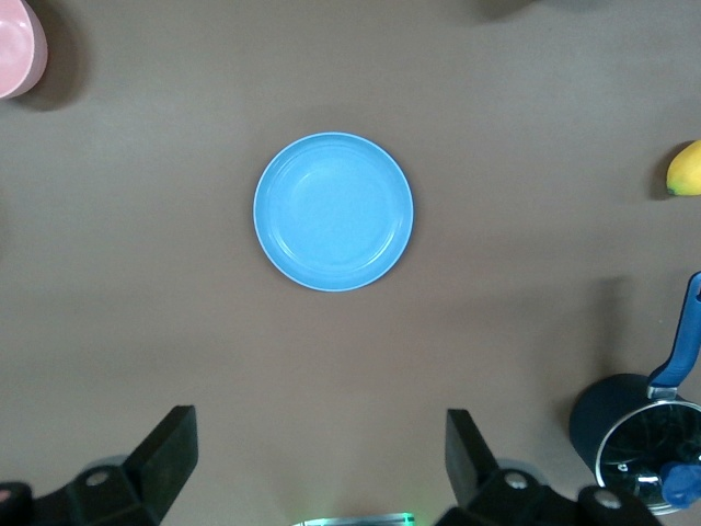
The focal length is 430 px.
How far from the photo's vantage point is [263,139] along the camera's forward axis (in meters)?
0.530

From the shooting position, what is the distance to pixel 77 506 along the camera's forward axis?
0.096m

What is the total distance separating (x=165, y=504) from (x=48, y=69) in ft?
1.916

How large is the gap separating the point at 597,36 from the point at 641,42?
2.13 inches

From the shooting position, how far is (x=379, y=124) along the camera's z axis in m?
0.527

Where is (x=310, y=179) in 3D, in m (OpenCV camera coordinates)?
(-0.054, -0.108, 0.537)

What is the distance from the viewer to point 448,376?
60.8 cm

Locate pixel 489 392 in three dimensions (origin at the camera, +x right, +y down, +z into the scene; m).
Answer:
(0.198, 0.187, 0.615)

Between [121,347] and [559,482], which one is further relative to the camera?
[559,482]

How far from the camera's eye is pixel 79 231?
21.86 inches

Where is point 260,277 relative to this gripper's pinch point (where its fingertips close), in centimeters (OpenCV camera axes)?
(-11.5, -4.2, 40.9)

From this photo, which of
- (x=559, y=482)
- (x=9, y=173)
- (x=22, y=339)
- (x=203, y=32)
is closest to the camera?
(x=203, y=32)

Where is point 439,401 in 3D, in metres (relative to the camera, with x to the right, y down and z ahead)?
(0.126, 0.200, 0.617)

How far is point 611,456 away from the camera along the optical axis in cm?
55.7

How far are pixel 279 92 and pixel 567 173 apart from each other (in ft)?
1.244

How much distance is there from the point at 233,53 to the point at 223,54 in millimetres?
12

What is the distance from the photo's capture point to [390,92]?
1.701 ft

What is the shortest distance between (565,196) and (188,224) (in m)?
0.494

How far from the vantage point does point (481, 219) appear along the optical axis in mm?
556

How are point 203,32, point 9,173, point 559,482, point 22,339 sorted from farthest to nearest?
point 559,482 → point 22,339 → point 9,173 → point 203,32

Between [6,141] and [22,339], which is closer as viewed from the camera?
[6,141]

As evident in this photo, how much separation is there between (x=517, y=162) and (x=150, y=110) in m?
0.465

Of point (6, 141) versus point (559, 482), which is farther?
point (559, 482)

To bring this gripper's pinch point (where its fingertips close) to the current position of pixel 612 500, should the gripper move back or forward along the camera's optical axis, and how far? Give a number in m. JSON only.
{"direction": "back", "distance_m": 0.070}

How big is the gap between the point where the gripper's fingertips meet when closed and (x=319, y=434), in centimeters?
50.5

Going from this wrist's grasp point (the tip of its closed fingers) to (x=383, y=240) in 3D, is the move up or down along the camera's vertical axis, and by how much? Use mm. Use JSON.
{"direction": "up", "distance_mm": 91}

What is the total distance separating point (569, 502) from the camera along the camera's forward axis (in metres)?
0.104
